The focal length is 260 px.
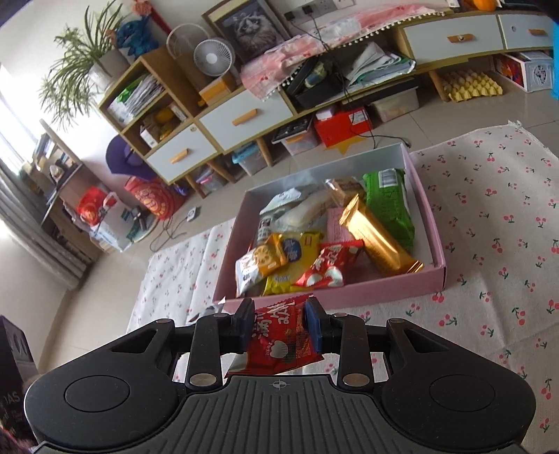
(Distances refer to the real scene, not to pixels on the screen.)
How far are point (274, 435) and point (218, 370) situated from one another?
2.6 centimetres

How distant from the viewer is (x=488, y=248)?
0.201m

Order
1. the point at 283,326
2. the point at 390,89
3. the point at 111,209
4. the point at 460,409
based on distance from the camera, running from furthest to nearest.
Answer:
the point at 111,209 → the point at 390,89 → the point at 283,326 → the point at 460,409

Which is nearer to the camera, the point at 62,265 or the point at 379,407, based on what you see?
the point at 379,407

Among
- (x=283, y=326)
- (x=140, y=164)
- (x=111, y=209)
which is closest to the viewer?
(x=283, y=326)

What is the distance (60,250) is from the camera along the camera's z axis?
176.0cm

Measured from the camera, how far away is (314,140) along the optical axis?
1.075 meters

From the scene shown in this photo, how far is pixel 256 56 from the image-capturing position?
0.962m

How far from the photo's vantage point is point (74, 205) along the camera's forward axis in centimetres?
146.5

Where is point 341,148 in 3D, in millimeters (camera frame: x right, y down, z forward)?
(246, -376, 994)

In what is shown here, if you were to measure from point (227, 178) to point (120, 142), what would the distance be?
65.2cm

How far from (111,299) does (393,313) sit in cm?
169.6

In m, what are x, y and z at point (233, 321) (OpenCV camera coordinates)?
(-0.018, 0.031, 0.098)

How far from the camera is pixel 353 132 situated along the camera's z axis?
3.219ft

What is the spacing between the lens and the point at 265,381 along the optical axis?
0.056m

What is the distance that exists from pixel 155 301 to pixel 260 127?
2.712ft

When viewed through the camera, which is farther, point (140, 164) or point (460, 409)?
point (140, 164)

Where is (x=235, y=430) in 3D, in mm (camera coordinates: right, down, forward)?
(-9, 37, 40)

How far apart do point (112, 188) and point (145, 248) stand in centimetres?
60.5

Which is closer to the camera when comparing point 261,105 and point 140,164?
point 261,105

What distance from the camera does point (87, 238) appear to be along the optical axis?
6.281 ft

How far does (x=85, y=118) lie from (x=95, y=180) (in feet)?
1.994

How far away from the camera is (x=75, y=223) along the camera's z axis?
1.505 metres
